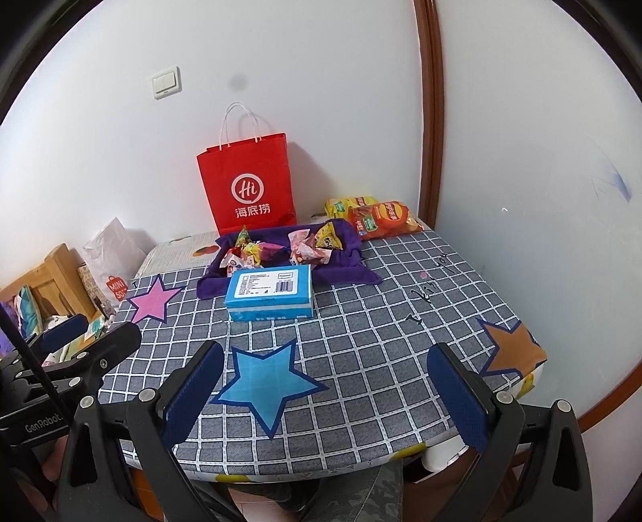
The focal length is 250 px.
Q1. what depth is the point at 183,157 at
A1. 588 mm

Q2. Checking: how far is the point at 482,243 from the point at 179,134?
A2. 939 mm

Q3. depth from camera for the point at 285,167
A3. 572 mm

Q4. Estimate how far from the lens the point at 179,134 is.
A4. 543 mm

